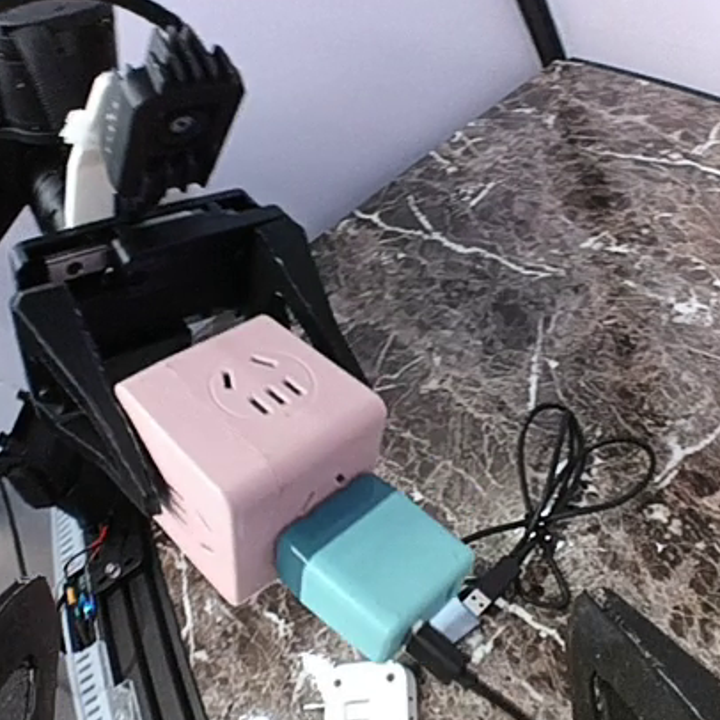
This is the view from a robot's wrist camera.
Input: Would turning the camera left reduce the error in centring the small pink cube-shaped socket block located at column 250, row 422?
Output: yes
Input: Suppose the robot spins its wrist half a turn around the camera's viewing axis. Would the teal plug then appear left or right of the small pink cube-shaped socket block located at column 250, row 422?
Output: left
